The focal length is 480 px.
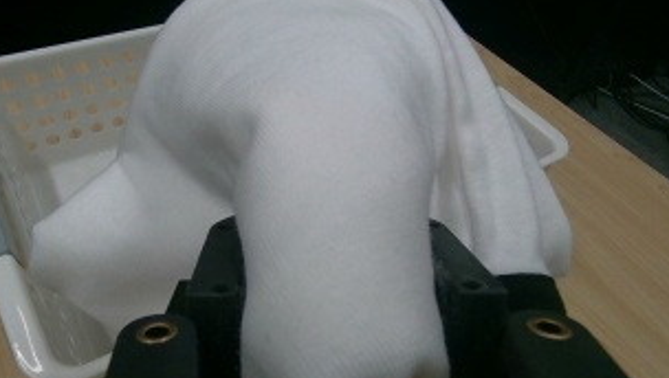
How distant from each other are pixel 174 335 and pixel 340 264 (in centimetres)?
2.5

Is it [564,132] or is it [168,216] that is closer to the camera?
[168,216]

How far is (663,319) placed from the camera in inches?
12.72

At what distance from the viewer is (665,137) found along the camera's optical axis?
173.2 centimetres

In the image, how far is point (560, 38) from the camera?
161.0 centimetres

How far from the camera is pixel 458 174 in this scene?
0.098 m

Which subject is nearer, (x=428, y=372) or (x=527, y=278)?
(x=428, y=372)

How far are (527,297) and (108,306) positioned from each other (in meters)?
0.099

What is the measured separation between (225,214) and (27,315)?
0.381 ft

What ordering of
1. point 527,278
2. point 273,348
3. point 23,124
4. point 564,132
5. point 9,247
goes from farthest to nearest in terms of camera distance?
1. point 564,132
2. point 23,124
3. point 9,247
4. point 527,278
5. point 273,348

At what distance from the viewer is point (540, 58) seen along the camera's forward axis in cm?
169.9

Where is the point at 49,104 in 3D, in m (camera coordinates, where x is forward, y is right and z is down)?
(0.290, -0.182, -0.055)

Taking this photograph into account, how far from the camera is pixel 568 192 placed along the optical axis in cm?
39.5

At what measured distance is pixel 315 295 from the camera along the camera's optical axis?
64 mm

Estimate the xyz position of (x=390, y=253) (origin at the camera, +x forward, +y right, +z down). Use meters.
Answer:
(0.067, 0.008, 0.009)

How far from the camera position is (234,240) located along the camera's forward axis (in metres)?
0.086

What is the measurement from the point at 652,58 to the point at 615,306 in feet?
6.310

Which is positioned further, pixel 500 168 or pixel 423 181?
pixel 500 168

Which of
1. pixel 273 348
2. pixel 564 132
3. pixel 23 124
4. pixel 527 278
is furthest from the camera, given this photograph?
pixel 564 132

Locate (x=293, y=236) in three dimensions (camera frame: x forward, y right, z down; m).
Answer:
(0.067, -0.006, 0.007)

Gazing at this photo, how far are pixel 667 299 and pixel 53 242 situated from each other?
1.212 ft

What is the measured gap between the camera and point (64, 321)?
19.4cm

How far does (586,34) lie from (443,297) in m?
1.707
